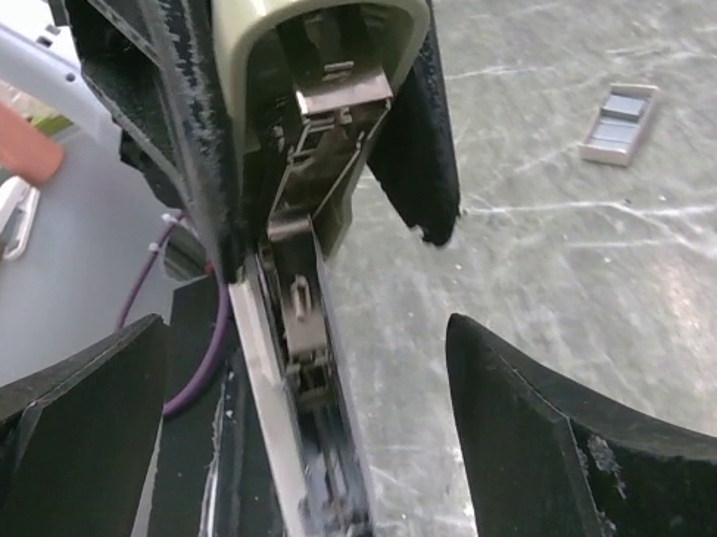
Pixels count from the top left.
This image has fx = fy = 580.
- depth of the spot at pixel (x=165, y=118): 10.9 centimeters.
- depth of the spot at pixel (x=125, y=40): 12.7 centimeters.
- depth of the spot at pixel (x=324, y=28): 8.5 centimeters.
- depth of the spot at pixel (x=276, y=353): 15.4 centimeters.
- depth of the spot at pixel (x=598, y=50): 42.5 centimeters.
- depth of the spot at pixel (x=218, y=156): 8.4 centimeters.
